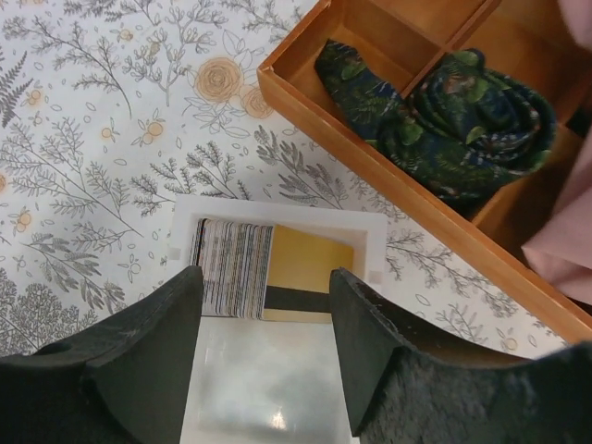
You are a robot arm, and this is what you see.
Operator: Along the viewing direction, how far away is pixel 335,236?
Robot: 25.4 cm
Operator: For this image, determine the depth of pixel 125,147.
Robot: 31.7 cm
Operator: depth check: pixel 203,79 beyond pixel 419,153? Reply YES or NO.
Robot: YES
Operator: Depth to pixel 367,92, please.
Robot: 25.5 cm
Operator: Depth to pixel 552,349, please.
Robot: 28.0 cm
